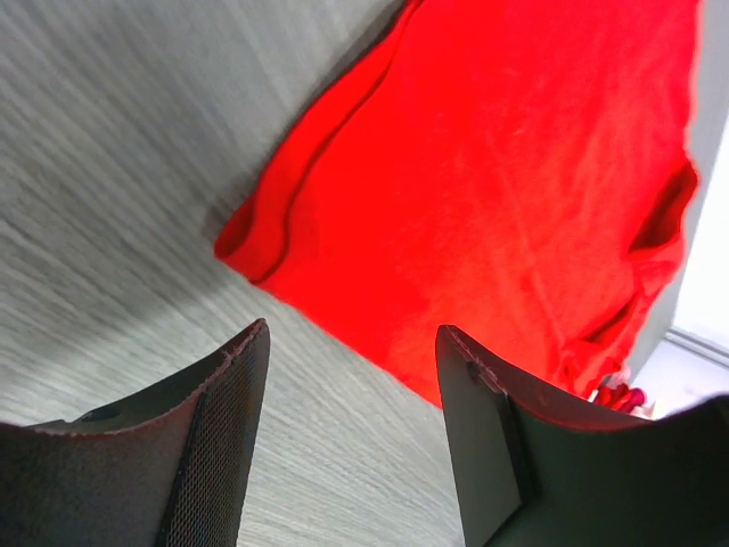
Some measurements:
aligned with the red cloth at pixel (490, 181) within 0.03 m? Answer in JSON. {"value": false}
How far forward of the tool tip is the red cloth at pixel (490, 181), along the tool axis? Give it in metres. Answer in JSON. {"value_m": 0.108}
